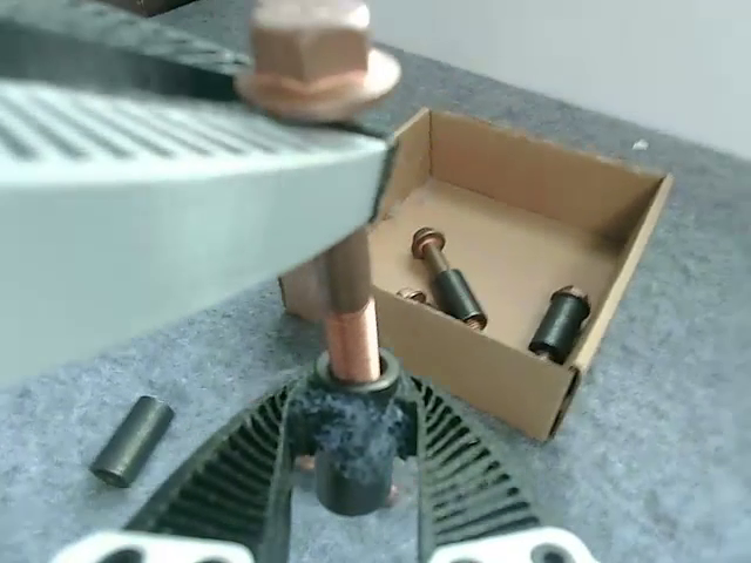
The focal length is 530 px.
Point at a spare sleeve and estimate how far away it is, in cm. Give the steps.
Position in the image: (133, 440)
Edges: (116, 430), (151, 454)
Apparent span = √((151 - 116)² + (454 - 430)²) = 42 px
True span ≈ 1.9 cm
Distance from the camera = focal length · true span / apparent span = 530 · 1.9 / 42 = 24.0 cm
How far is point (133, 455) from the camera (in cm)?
21.9
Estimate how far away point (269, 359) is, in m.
0.273
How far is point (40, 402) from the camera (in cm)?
25.7
